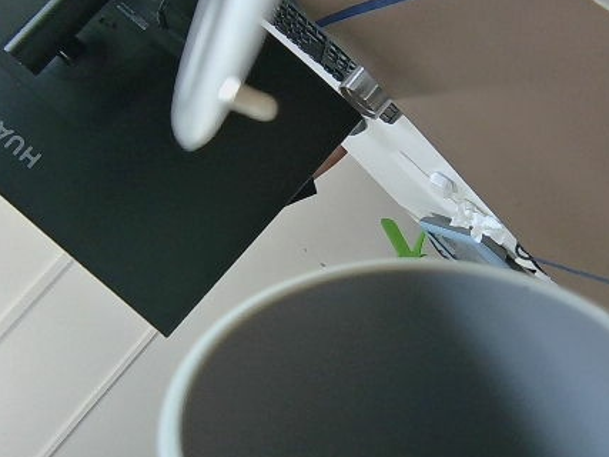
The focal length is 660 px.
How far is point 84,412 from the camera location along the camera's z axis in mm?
2603

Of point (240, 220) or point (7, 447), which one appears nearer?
point (240, 220)

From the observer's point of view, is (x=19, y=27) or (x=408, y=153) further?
(x=408, y=153)

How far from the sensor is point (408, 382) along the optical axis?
15.2 centimetres

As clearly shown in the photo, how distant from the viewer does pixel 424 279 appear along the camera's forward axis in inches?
5.50

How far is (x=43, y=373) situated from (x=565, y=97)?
245.6 centimetres

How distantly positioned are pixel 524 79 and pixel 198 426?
0.447 metres

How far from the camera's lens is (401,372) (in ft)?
0.494

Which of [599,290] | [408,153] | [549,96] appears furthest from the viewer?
[408,153]

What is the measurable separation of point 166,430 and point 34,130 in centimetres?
65.7

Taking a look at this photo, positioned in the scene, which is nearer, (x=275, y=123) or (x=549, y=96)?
(x=549, y=96)

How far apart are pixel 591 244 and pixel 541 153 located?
0.149 meters

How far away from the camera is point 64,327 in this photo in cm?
254.6

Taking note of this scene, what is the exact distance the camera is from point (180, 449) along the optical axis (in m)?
0.110

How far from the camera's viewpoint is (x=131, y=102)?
0.712 metres

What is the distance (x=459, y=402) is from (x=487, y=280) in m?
0.033

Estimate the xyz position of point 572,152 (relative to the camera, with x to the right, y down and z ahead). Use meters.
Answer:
(0.223, -0.063, 0.533)

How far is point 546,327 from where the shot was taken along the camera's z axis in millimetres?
131

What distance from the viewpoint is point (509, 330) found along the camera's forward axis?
13.7 centimetres

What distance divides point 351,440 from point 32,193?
0.613 m

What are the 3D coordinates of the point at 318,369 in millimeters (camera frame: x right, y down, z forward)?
(3, 31, 146)

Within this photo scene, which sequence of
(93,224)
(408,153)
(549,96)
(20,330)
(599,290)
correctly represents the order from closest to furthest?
(549,96), (93,224), (599,290), (408,153), (20,330)

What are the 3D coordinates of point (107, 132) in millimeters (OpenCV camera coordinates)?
(-205, -101, 705)
